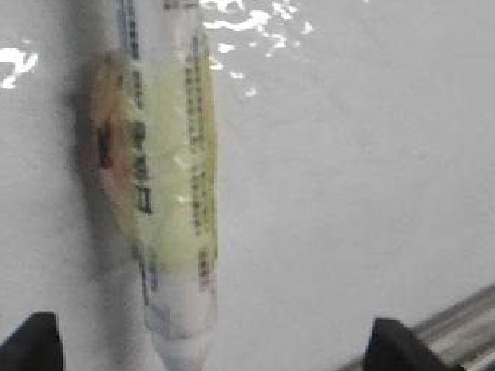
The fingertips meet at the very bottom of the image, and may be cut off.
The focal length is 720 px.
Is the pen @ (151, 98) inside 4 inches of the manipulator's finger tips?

Yep

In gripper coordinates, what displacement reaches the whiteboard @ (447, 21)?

Right by 2.9 inches, up by 1.3 inches, forward by 5.0 inches

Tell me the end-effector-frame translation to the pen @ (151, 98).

Left by 0.5 inches, up by 1.4 inches, forward by 1.2 inches

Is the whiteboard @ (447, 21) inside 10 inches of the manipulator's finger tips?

Yep

